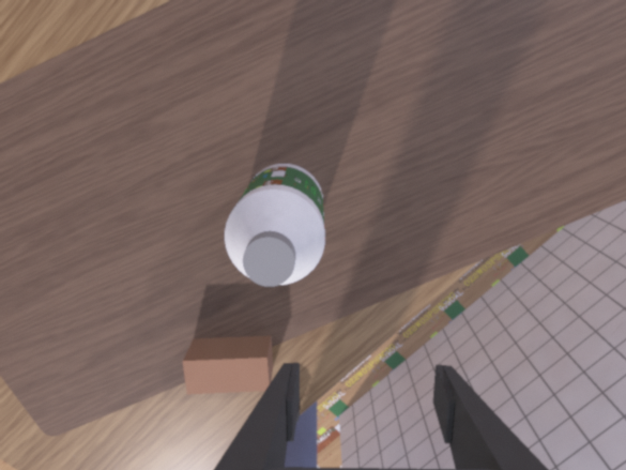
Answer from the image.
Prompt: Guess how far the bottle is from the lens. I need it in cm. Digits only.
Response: 32.0

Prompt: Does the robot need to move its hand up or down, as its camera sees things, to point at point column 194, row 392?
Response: down

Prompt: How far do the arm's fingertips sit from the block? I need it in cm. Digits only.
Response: 28.9

